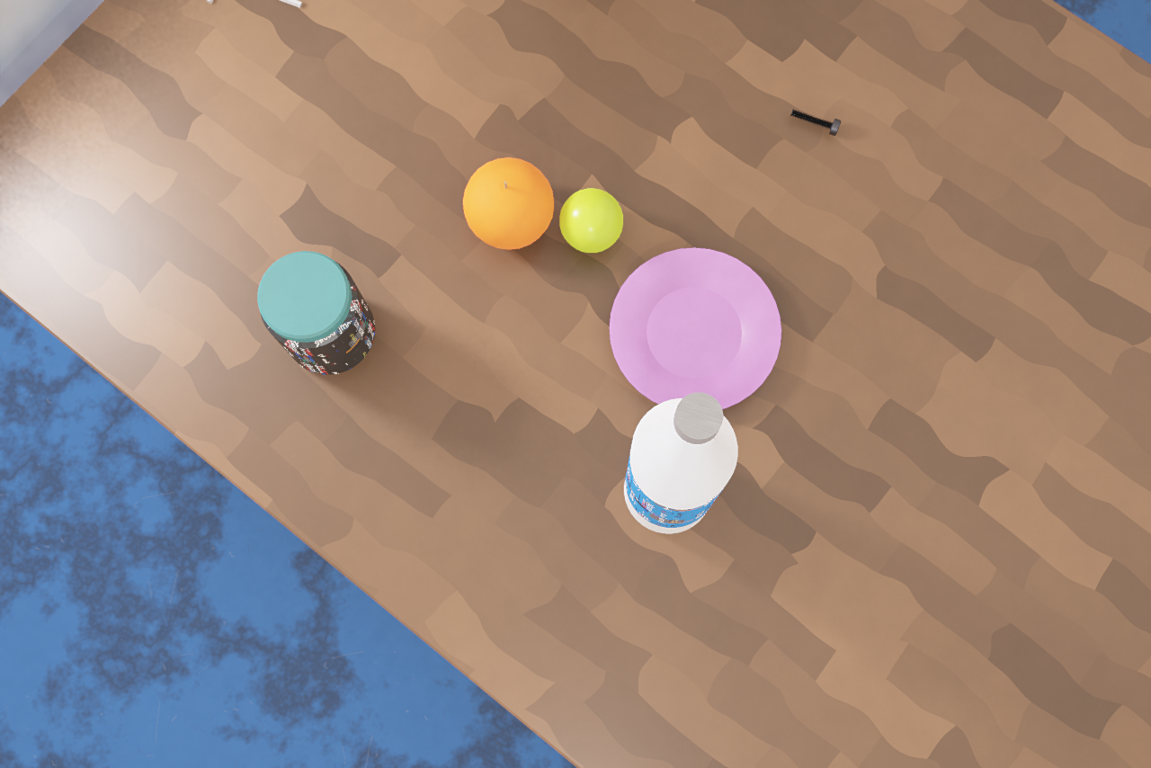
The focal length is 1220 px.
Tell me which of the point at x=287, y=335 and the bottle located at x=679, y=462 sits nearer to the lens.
bottle located at x=679, y=462

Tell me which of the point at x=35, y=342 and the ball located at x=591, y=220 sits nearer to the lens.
ball located at x=591, y=220

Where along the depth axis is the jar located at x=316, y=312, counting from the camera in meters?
0.974

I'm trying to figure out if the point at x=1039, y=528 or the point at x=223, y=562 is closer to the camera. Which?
point at x=1039, y=528

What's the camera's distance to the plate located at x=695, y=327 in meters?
1.081

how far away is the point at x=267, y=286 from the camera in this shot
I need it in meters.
0.980

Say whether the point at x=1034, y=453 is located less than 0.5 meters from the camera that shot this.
no

